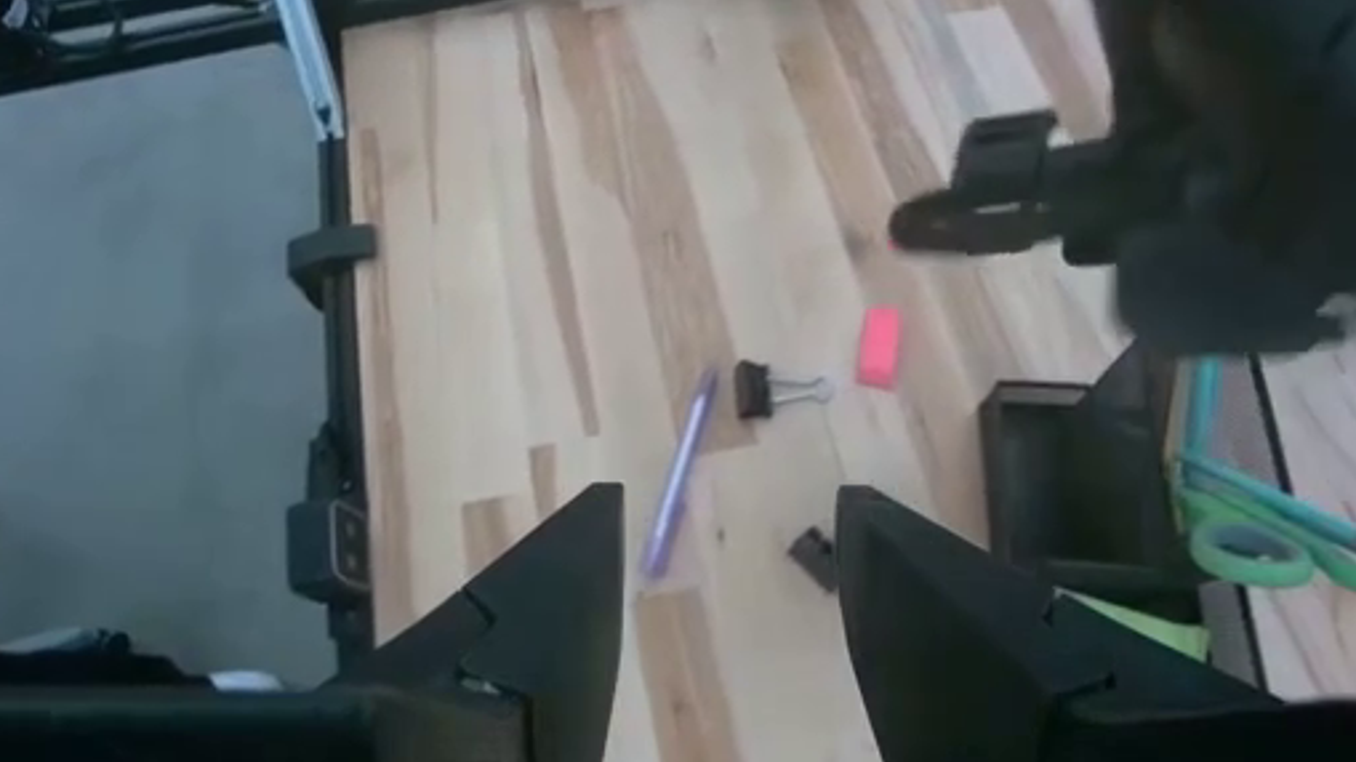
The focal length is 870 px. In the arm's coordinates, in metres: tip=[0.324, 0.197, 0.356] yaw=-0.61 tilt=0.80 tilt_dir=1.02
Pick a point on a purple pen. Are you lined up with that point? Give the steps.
Purple pen: at (656, 552)
Spot straight below the gripper: (711, 705)
Gap right in the picture ≈ -0.028 m
Gap up in the picture ≈ 0.080 m
Picture right, in the arm's axes = (cos(yaw), sin(yaw)) = (cos(-0.61), sin(-0.61)) = (0.820, -0.573)
Picture up, in the arm's axes = (-sin(yaw), cos(yaw)) = (0.573, 0.820)
Move = gap right × picture right + gap up × picture up = -0.028 × (0.820, -0.573) + 0.080 × (0.573, 0.820) = (0.023, 0.082) m
New position = tip + move = (0.324, 0.197) + (0.023, 0.082) = (0.347, 0.279) m
Length of the move = √(0.023² + 0.082²) = 0.085 m
Lined up (within 0.02 m)? 0.085 ≥ 0.02, so no
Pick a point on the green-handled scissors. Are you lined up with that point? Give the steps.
Green-handled scissors: at (1261, 536)
Spot straight below the gripper: (711, 705)
Gap right in the picture ≈ 0.223 m
Gap up in the picture ≈ 0.056 m
Picture right, in the arm's axes = (cos(yaw), sin(yaw)) = (cos(-0.61), sin(-0.61)) = (0.820, -0.573)
Picture up, in the arm's axes = (-sin(yaw), cos(yaw)) = (0.573, 0.820)
Move = gap right × picture right + gap up × picture up = 0.223 × (0.820, -0.573) + 0.056 × (0.573, 0.820) = (0.215, -0.082) m
New position = tip + move = (0.324, 0.197) + (0.215, -0.082) = (0.539, 0.115) m
Length of the move = √(0.215² + (-0.082)²) = 0.230 m
Lined up (within 0.02 m)? 0.230 ≥ 0.02, so no
